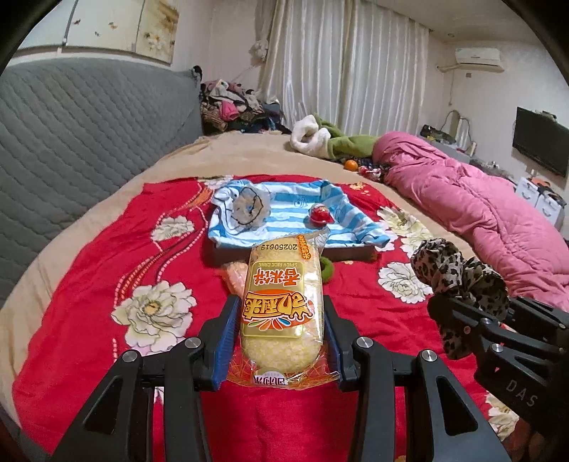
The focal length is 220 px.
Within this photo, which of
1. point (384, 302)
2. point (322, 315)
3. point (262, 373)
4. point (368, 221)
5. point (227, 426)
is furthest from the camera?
point (368, 221)

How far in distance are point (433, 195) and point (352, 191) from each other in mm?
328

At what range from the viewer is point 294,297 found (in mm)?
99

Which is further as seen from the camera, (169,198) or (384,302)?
(169,198)

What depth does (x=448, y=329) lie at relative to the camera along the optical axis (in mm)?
103

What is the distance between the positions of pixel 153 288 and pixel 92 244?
0.639 feet

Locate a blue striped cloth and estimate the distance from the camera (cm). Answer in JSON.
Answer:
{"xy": [294, 210], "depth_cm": 54.5}

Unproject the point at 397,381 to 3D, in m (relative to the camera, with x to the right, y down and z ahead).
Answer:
(0.045, 0.053, 0.063)

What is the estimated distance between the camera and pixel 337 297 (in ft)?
1.04

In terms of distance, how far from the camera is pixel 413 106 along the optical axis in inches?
87.85

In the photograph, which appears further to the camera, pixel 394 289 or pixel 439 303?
pixel 394 289

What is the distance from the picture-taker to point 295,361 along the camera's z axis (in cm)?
7.9

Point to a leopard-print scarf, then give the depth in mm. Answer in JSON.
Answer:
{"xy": [459, 269], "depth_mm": 110}

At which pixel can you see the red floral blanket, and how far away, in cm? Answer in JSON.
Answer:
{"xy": [106, 256], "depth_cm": 32.5}

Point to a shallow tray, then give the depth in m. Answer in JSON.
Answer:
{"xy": [350, 253], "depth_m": 0.400}

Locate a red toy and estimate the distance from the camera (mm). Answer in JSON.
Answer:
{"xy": [318, 215], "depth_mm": 475}

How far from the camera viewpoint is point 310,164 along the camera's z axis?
3.165 feet

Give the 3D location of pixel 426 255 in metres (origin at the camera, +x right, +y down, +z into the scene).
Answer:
(0.101, 0.008, 0.128)

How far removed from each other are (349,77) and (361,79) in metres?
0.18

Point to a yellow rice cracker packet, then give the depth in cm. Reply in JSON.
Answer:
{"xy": [283, 305], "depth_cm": 9.6}

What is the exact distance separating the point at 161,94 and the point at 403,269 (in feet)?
4.52

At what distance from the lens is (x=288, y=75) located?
2043mm

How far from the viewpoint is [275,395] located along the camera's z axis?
18.8 cm
